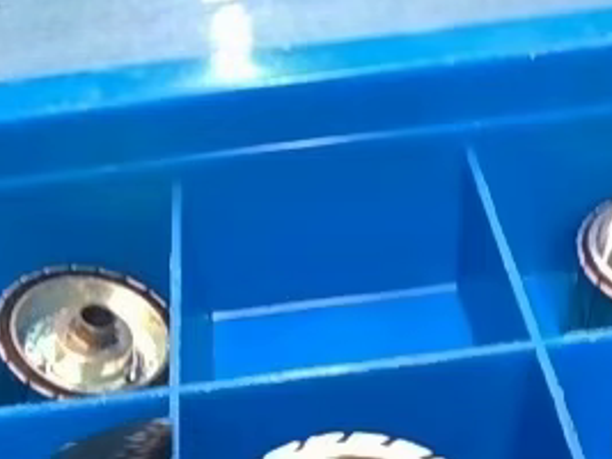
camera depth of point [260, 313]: 19.1 cm
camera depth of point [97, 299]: 16.4 cm
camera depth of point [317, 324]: 18.8 cm
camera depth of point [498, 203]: 18.1 cm
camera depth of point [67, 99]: 16.7 cm
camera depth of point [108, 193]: 17.1 cm
